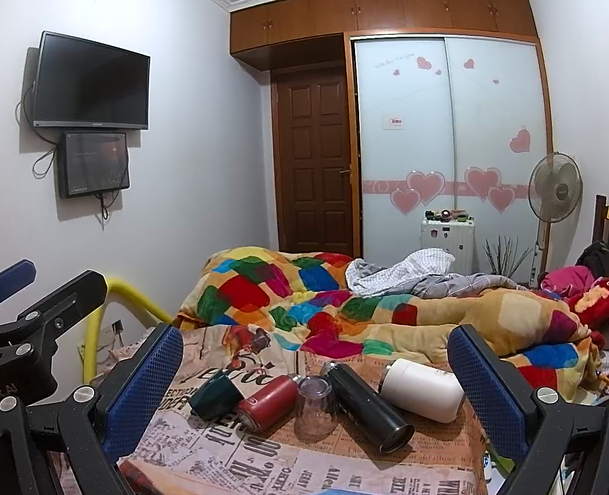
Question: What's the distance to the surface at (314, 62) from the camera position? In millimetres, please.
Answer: 2670 millimetres

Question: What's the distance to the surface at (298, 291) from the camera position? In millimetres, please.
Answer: 1200 millimetres

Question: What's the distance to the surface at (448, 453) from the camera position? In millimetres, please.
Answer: 364 millimetres

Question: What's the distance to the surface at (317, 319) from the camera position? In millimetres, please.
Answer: 968 millimetres

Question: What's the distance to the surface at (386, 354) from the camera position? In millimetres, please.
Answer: 782 millimetres

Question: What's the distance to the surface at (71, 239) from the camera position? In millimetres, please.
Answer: 1146 millimetres

